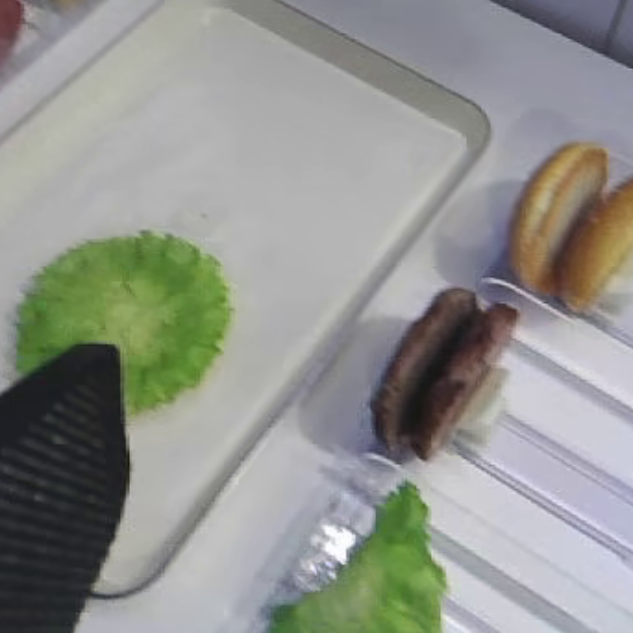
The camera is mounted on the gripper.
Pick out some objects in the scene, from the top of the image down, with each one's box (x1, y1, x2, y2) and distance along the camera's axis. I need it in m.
- yellow bread bun: [509, 143, 607, 294]; 0.501 m
- green lettuce leaf: [17, 231, 231, 413]; 0.515 m

